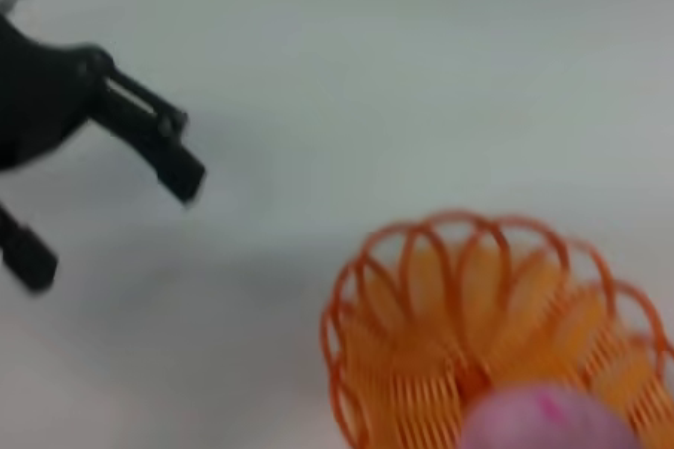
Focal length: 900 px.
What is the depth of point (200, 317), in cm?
41.2
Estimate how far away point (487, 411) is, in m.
0.30
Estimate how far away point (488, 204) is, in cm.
45.8
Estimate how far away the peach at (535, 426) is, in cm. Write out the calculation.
Physical span ≈ 5.2 cm
Endpoints: (463, 426), (628, 426)
Span in pixels = 628 - 463 = 165 px
Distance = focal length * physical span / span in pixels = 900 * 5.2 / 165 = 28.4 cm
